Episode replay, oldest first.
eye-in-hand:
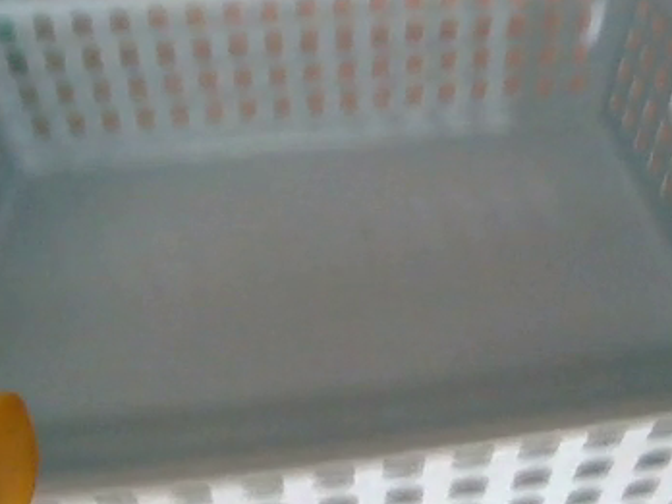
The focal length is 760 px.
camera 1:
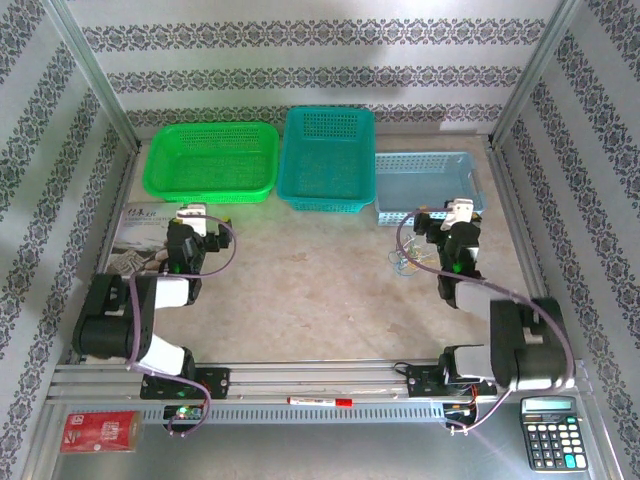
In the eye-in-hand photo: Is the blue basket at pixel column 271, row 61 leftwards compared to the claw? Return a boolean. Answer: True
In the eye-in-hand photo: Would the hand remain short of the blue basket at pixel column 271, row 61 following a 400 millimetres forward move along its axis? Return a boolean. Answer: False
